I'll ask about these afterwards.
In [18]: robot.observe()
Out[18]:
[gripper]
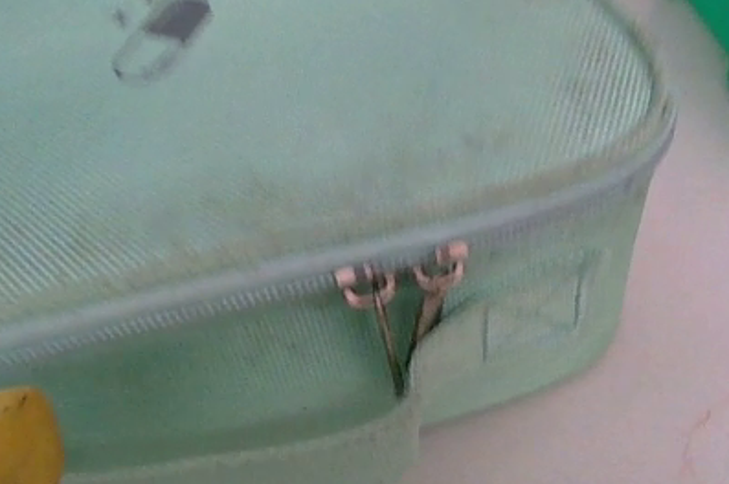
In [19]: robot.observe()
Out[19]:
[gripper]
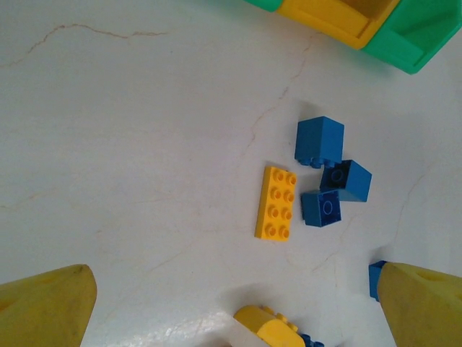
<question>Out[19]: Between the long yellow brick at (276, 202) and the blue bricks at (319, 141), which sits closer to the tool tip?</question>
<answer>The long yellow brick — that one's closer.</answer>
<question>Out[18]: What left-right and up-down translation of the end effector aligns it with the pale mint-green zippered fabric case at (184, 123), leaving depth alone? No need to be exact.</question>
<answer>That's 6 centimetres to the left and 0 centimetres up.</answer>
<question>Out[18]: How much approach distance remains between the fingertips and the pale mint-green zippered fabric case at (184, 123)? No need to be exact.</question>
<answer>Around 10 centimetres forward.</answer>
